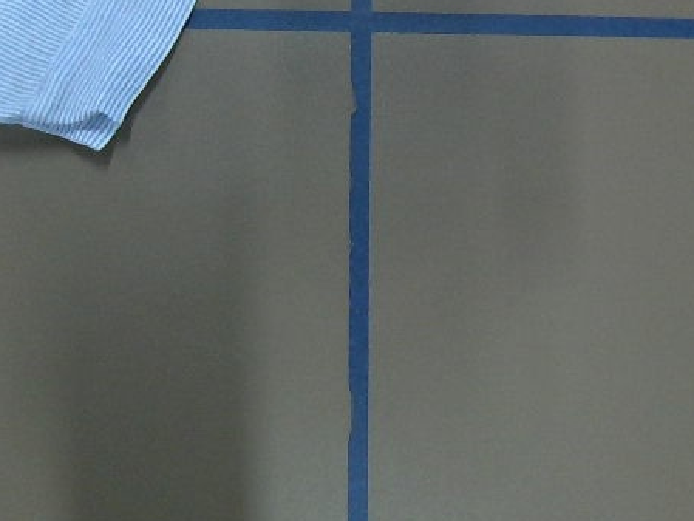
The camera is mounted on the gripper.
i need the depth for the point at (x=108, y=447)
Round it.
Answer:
35 centimeters
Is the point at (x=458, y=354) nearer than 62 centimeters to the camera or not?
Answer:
yes
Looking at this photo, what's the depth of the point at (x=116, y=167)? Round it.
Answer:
36 centimeters
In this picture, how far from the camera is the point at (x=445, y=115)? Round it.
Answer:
35 centimeters
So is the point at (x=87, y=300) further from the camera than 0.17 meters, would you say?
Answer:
yes
